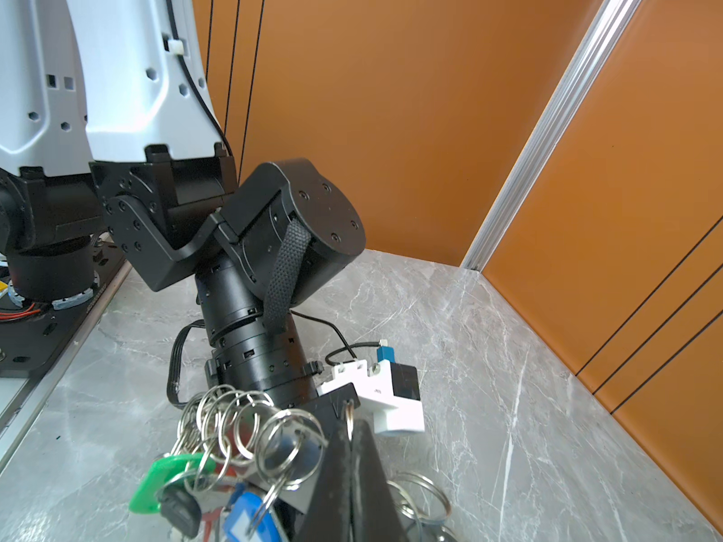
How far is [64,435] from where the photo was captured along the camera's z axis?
228mm

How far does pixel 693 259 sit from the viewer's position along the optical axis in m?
0.462

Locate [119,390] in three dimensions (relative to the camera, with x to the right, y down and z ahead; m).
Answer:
(-0.217, 0.100, 0.267)

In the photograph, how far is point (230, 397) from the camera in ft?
0.560

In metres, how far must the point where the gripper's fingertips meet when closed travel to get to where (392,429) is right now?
0.138

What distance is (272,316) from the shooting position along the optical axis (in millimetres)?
174

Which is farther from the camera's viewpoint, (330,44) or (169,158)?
(330,44)

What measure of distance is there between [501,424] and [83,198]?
0.505 meters

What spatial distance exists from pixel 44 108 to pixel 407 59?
1.766 feet

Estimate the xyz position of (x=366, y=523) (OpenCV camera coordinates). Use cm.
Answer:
(0.1, 4.6, 6.0)

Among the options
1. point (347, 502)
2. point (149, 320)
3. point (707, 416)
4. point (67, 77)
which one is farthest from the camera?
point (707, 416)

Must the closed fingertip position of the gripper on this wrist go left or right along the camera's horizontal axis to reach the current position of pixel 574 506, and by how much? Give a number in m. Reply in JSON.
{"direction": "right", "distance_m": 0.232}

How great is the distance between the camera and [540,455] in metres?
0.381

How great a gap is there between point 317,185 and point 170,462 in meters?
0.154

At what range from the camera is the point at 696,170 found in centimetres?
46.8

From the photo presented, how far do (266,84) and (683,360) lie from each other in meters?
0.766

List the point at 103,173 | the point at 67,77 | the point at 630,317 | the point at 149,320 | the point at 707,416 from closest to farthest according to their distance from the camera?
the point at 103,173
the point at 67,77
the point at 149,320
the point at 707,416
the point at 630,317

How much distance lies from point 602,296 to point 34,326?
79.0 cm

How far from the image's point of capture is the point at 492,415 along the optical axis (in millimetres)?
406

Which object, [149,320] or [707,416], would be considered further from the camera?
[707,416]

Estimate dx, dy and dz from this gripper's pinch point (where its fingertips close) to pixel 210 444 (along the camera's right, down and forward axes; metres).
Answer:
(-0.073, 0.035, 0.059)

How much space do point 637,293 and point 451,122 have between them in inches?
17.25

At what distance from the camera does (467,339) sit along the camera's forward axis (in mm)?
527

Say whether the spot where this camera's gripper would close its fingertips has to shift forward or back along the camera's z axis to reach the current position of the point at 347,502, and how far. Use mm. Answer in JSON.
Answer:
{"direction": "back", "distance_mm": 29}

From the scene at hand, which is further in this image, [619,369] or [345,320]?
[619,369]

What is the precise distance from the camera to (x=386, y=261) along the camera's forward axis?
656 millimetres

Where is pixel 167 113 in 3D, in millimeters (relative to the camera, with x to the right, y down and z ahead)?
(-110, -84, 166)
